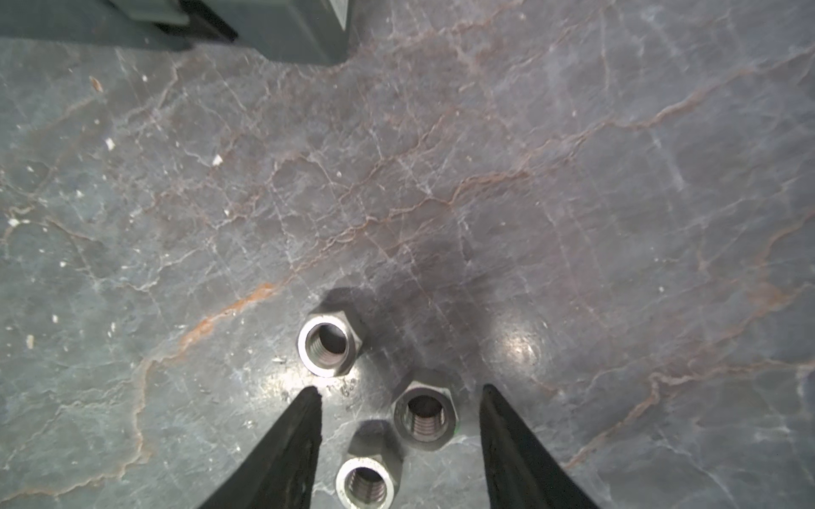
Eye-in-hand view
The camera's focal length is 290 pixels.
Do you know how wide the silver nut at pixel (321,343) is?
Roughly 2.3 cm

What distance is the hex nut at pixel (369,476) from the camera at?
Roughly 11.8 cm

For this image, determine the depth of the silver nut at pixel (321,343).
Roughly 11.9 cm

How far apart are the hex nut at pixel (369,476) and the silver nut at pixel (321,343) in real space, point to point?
Roughly 5.5 cm

